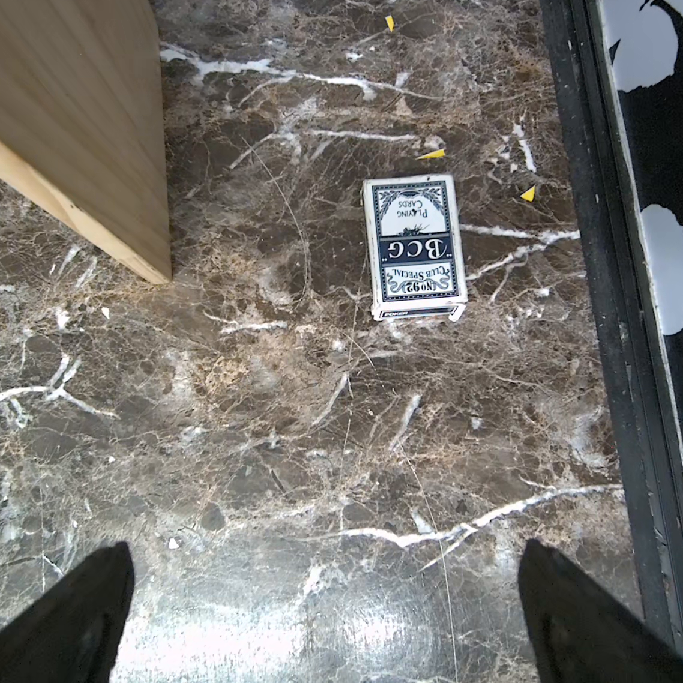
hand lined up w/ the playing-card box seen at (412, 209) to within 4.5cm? no
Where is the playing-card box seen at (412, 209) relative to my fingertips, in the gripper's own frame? right: 6.3cm, then up: 3.3cm, then forward: 23.4cm
